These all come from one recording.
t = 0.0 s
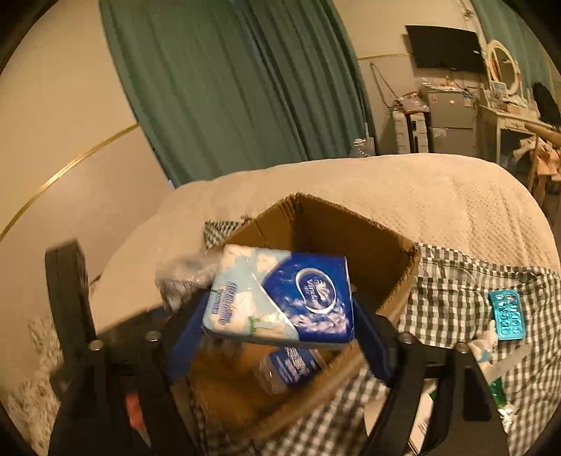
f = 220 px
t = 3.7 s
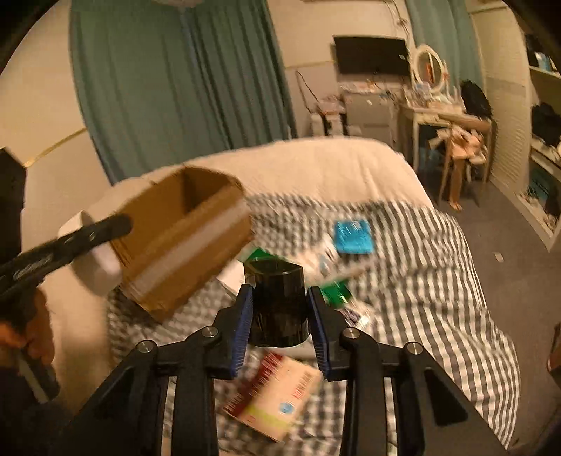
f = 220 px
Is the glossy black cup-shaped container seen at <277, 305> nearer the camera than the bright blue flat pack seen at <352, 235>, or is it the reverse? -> The glossy black cup-shaped container.
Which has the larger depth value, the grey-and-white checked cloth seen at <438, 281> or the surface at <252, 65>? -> The surface at <252, 65>.
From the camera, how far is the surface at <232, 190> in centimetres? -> 36.4 cm.
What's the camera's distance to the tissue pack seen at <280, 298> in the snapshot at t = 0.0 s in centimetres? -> 9.9 cm.
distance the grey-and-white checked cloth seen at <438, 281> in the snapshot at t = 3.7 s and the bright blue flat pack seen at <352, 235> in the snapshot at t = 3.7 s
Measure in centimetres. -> 18.3 cm.
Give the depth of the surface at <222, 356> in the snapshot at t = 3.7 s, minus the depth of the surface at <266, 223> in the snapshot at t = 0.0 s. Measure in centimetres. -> -27.6 cm.
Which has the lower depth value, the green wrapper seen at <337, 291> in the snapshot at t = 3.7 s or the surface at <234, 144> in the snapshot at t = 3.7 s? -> The green wrapper seen at <337, 291> in the snapshot at t = 3.7 s.
